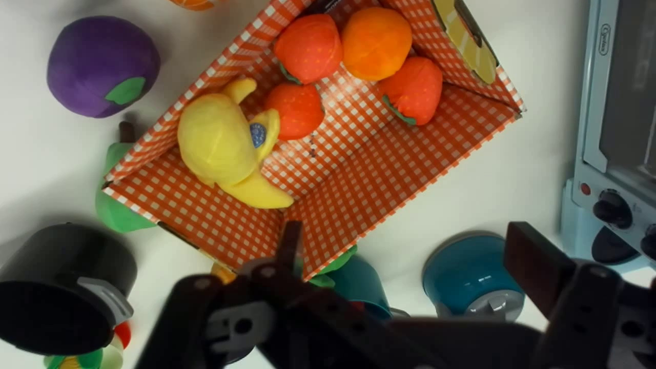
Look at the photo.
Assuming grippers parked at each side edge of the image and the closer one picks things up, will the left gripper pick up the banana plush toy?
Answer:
yes
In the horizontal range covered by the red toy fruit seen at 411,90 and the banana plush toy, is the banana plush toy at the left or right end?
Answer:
left
